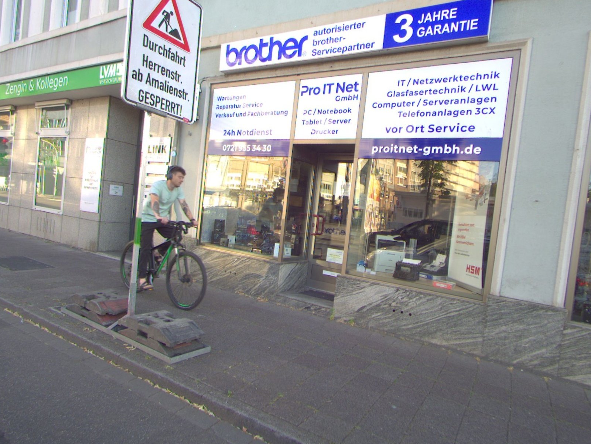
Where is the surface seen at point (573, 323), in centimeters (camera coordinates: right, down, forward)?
(282, 98, 358)

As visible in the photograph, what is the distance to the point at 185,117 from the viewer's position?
4005mm

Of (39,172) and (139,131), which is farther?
(39,172)

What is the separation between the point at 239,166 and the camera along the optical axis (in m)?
7.70

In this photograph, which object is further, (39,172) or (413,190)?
(413,190)

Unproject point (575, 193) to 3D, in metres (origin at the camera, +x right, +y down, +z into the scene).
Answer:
(2.84, -0.28, 3.62)

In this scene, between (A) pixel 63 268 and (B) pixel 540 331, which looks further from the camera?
(A) pixel 63 268

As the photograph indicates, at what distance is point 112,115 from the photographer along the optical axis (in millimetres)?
8004

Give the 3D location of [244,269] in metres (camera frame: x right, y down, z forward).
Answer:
(-0.80, 0.72, 5.72)

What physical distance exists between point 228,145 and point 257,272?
2096mm

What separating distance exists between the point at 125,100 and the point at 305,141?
2.59 meters

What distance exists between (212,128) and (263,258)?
236cm

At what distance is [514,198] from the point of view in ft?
12.9

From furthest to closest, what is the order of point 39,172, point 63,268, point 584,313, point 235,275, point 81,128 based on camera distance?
point 39,172
point 81,128
point 63,268
point 235,275
point 584,313

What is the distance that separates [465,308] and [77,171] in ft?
27.8

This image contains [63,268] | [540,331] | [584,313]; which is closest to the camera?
[540,331]

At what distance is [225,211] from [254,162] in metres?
1.62

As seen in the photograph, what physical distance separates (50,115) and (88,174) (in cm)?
282

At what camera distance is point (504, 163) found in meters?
3.98

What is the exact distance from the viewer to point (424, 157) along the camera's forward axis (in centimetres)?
439

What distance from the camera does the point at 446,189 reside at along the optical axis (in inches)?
604

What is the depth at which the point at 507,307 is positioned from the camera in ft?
12.6

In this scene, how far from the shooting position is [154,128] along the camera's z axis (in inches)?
280
